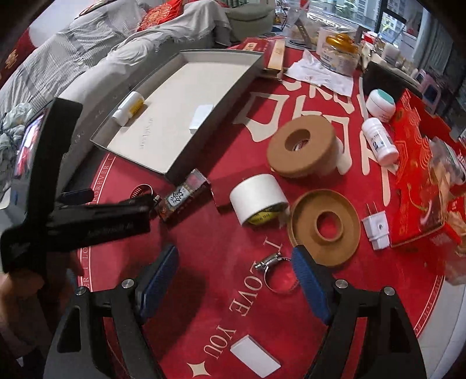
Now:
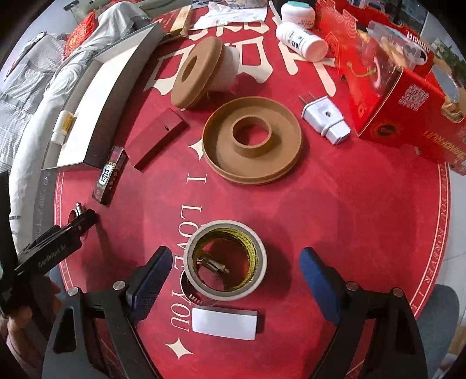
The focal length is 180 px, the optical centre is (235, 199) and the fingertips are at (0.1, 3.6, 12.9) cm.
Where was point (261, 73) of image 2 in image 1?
[343, 162]
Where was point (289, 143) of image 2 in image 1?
[347, 242]
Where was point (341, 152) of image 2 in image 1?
[376, 257]
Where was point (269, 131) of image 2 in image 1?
[341, 231]
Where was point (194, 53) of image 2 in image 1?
[304, 124]
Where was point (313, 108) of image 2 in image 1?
[373, 219]
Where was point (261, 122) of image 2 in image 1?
[336, 219]
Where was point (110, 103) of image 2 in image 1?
[204, 128]
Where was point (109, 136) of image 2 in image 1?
[192, 159]
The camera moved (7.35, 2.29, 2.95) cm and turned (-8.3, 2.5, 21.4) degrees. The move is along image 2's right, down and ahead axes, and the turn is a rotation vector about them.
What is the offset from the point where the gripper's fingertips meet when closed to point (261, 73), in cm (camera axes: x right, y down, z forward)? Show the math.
Same point in image 1: (343, 162)
Lens distortion: too large to triangulate
Estimated depth ≈ 17.3 cm
Right of the camera ≈ 3.0 cm
Down from the camera ≈ -15.0 cm
From the fingertips = (right, down, depth) - fingertips = (3.0, -15.0, 17.3) - (0.1, 3.6, 12.9) = (2.9, -18.6, 4.4) cm
Between the fingers? no
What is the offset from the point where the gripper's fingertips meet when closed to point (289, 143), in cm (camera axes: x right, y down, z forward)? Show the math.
Same point in image 1: (347, 242)
Lens distortion: too large to triangulate
Estimated depth ≈ 14.2 cm
Right of the camera ≈ 4.6 cm
Down from the camera ≈ -4.7 cm
From the fingertips = (right, down, depth) - fingertips = (4.6, -4.7, 14.2) - (0.1, 3.6, 12.9) = (4.5, -8.3, 1.3) cm
Between the fingers? no
